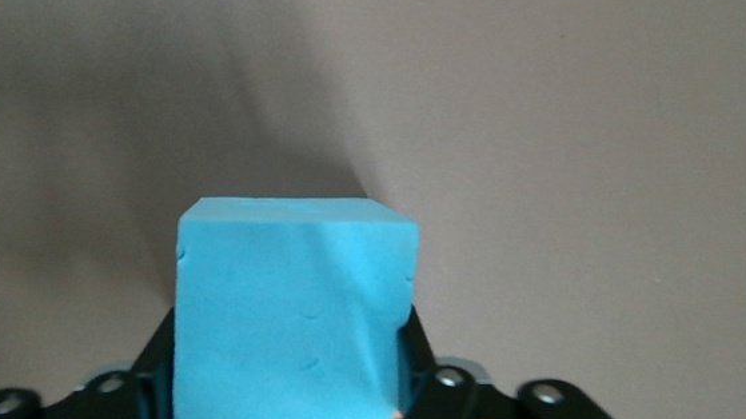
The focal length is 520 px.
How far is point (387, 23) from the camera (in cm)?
19.2
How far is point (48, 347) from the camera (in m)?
0.172
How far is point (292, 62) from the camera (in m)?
0.186
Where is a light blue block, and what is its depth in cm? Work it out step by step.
Pixel: (295, 287)
Edge pixels: (177, 325), (398, 328)
Apparent size = sqrt((398 - 177)**2 + (328 - 325)**2) = 221 px
Real size ~ 5.5 cm
Depth = focal length * real size / apparent size = 520 * 5.5 / 221 = 12.9 cm
